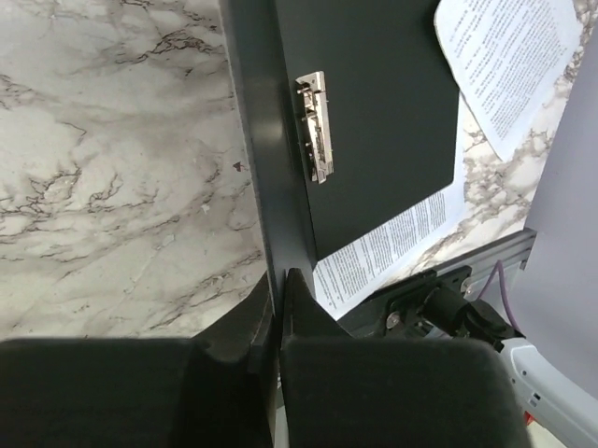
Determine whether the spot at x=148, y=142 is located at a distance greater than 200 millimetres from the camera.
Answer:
Yes
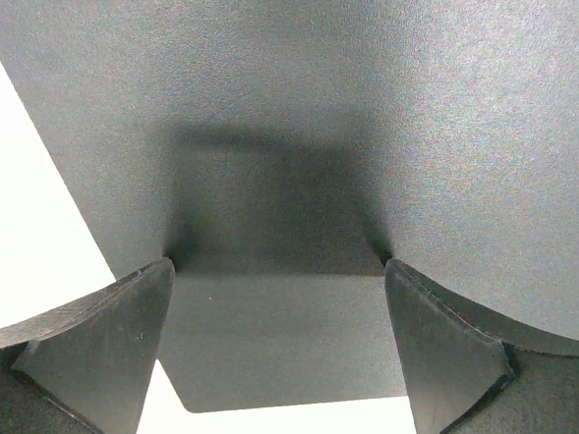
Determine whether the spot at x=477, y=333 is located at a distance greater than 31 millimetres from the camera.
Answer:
Yes
